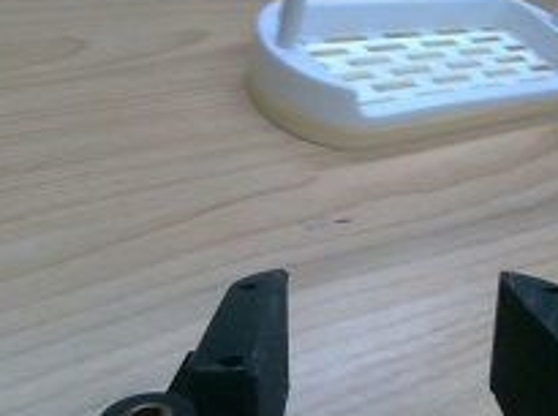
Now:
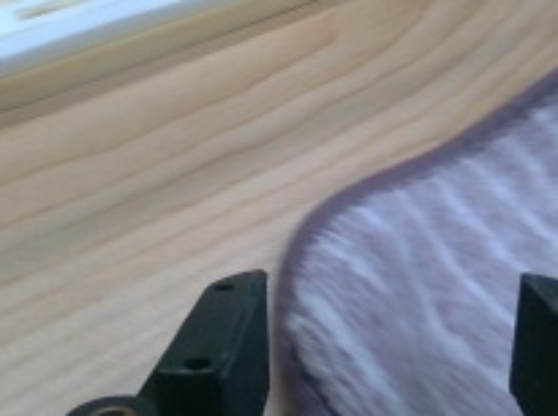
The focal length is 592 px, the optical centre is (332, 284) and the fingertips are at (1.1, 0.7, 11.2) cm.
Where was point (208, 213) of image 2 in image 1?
[503, 249]
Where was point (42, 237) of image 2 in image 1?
[400, 241]
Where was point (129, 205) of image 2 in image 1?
[451, 232]
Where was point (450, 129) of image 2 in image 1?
out of view
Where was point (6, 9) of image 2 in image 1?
[365, 82]
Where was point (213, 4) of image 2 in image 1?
[495, 104]
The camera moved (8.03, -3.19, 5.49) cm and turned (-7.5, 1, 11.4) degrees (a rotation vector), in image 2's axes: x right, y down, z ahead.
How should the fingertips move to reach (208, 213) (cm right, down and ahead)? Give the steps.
In image 1: (503, 249)
Lens distortion: small
With the camera's turn undone = (503, 249) rotated by (7.5, -1, -11.4) degrees = (477, 138)
Disparity in x = 477 - 208 = 269 px
Pixels from centre = 477 - 332 = 145 px
Depth = (focal length × move right - pixels from centre × move ahead) / disparity = (592 × 8.03 - 145 × 5.49) / 269 = (4753.76 - 796.05) / 269 = 3957.71 / 269 = 14.7 cm
Right of the camera = (x - centre x) × depth / focal length = (208 - 332) × 14.7 / 592 = -3.1 cm
Down from the camera = (y - centre y) × depth / focal length = (213 - 284) × 14.7 / 592 = -1.8 cm
From the fingertips = (right, down, depth) - fingertips = (-3.1, -1.8, 14.7) - (1.1, 0.7, 11.2) = (-4.2, -2.5, 3.5) cm
Is that point where the fingertips would close? no
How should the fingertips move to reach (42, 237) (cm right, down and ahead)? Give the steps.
In image 1: (400, 241)
Lens distortion: small
With the camera's turn undone = (400, 241) rotated by (7.5, -1, -11.4) degrees = (373, 151)
Disparity in x = 373 - 42 = 331 px
Pixels from centre = 373 - 332 = 41 px
Depth = (focal length × move right - pixels from centre × move ahead) / disparity = (592 × 8.03 - 41 × 5.49) / 331 = (4753.76 - 225.09) / 331 = 4528.67 / 331 = 13.7 cm
Right of the camera = (x - centre x) × depth / focal length = (42 - 332) × 13.7 / 592 = -6.7 cm
Down from the camera = (y - centre y) × depth / focal length = (237 - 284) × 13.7 / 592 = -1.1 cm
From the fingertips = (right, down, depth) - fingertips = (-6.7, -1.1, 13.7) - (1.1, 0.7, 11.2) = (-7.8, -1.8, 2.5) cm
Is that point where the fingertips would close? no
